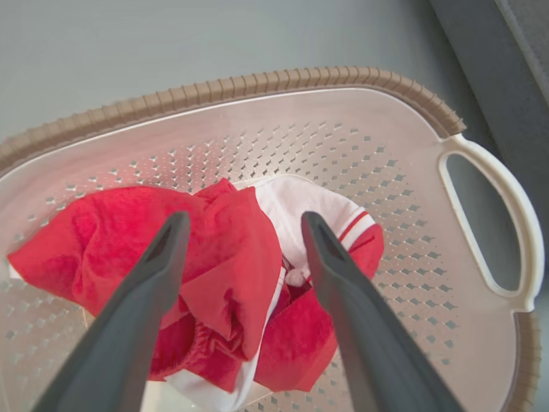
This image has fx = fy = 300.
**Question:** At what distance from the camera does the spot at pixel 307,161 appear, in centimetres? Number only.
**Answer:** 26.2

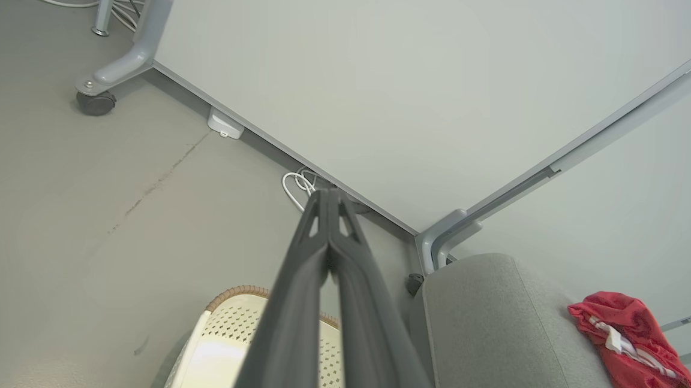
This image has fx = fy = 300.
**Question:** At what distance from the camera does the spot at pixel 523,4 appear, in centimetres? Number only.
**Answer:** 54.8

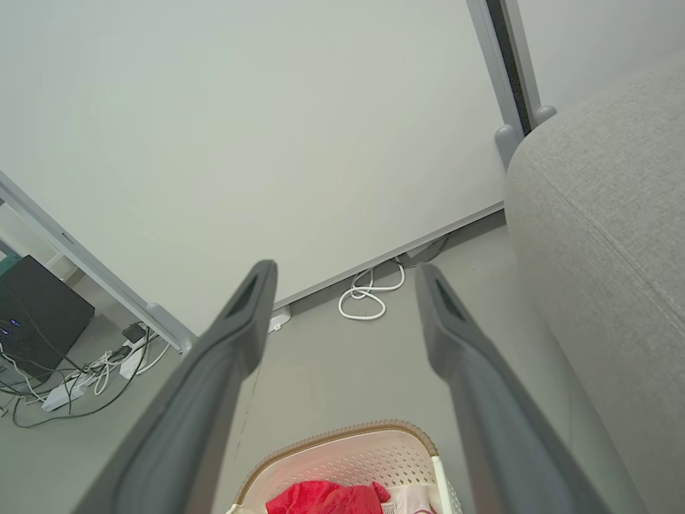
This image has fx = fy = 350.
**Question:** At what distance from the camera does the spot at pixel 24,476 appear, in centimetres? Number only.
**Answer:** 108.2

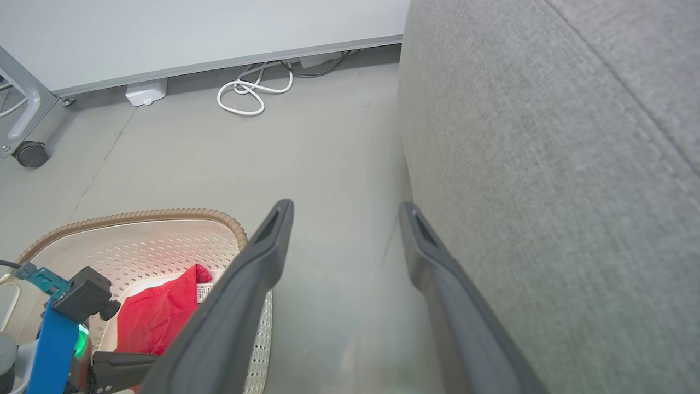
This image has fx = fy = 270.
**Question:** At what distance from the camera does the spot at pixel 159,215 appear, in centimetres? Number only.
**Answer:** 30.1

